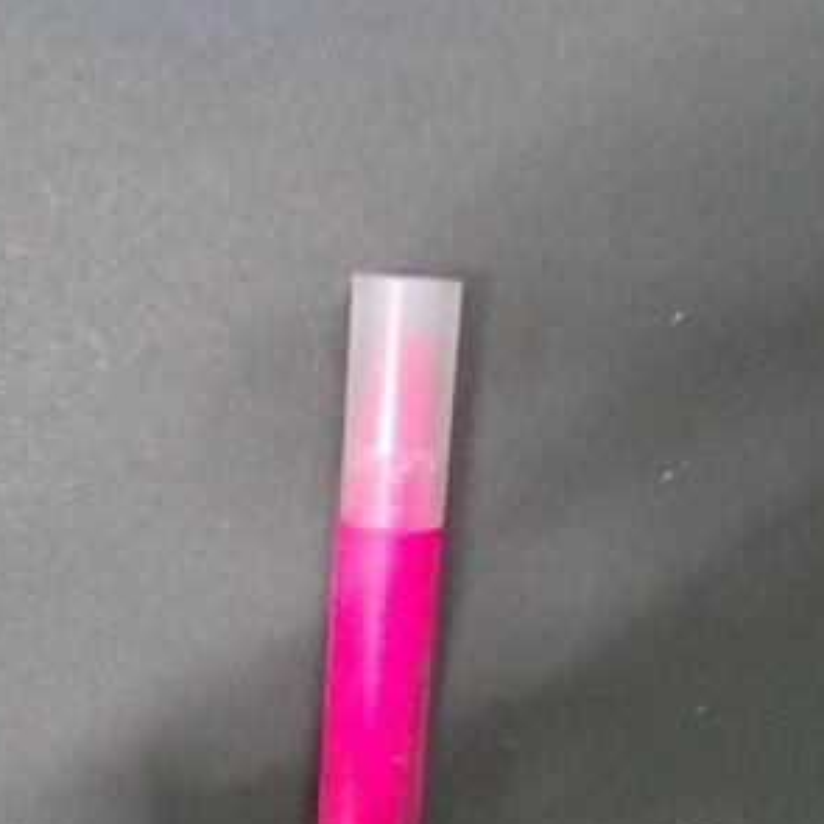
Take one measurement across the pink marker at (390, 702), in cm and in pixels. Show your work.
Real size ≈ 1.5 cm
Edges: (325, 698), (428, 705)
Size in pixels = √((428 − 325)² + (705 − 698)²) = 103 px
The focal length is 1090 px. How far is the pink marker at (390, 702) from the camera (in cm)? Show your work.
Distance = focal length × real size / size in pixels = 1090 × 1.5 / 103 = 15.9 cm
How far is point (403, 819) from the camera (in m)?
0.165
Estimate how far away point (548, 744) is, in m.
0.174
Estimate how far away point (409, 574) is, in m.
0.158
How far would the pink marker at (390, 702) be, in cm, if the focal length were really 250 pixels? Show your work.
Distance = focal length × real size / size in pixels = 250 × 1.5 / 103 = 3.6 cm
